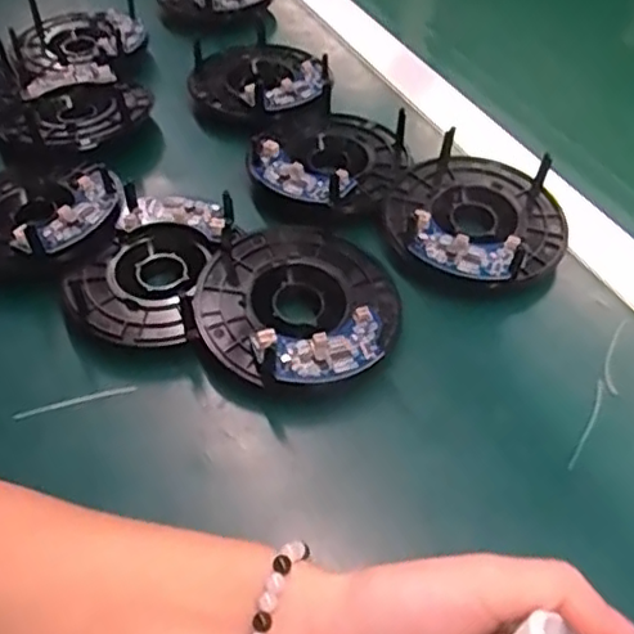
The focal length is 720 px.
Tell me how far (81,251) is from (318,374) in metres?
0.15

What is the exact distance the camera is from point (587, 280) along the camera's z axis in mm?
408

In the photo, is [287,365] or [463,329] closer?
[287,365]

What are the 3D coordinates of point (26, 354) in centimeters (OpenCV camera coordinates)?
(-15.1, 1.9, 37.1)

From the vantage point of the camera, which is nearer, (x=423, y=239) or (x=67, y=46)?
(x=423, y=239)

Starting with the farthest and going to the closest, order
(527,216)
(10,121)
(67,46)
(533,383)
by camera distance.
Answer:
(67,46) → (10,121) → (527,216) → (533,383)

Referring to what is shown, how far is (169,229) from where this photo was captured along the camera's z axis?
404 mm

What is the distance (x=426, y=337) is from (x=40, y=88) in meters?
0.33

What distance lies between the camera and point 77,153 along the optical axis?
1.451ft

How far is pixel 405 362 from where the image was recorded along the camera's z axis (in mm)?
355

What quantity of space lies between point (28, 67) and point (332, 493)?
391 millimetres

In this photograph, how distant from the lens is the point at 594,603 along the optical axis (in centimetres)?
21.4

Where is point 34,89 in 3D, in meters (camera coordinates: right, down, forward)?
(-0.198, -0.160, 0.496)

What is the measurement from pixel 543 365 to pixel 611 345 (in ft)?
0.13

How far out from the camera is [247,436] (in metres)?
0.34

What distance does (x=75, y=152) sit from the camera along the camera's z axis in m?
0.44

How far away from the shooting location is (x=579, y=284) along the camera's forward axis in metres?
0.41

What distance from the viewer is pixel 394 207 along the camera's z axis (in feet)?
1.38

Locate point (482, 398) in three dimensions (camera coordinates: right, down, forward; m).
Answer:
(0.079, 0.038, 0.348)

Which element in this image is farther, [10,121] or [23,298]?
[10,121]

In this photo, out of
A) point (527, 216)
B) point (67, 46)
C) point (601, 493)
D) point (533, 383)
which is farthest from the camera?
point (67, 46)

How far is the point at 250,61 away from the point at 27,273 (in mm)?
247

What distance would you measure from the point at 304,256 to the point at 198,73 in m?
0.23
